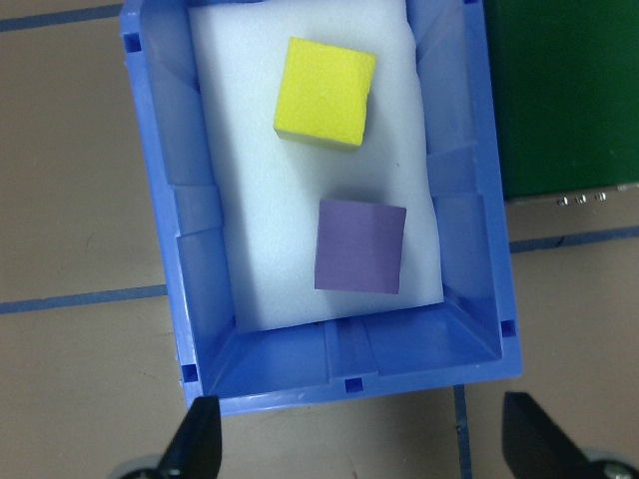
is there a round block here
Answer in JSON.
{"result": false}

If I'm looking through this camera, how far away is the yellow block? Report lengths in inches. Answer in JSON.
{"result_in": 12.1}

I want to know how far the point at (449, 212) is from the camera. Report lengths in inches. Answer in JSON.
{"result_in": 13.2}

